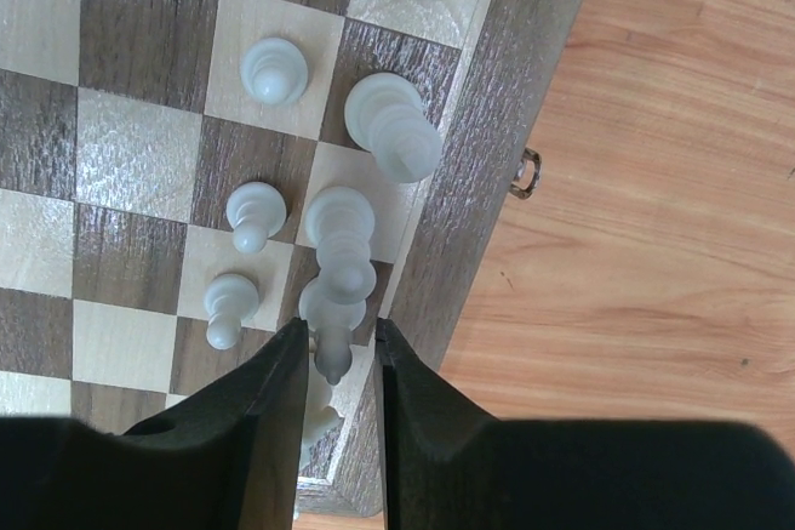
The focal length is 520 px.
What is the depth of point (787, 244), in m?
0.190
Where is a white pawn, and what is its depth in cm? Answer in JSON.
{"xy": [255, 209], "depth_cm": 13.9}
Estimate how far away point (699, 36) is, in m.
0.155
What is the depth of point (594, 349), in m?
0.206
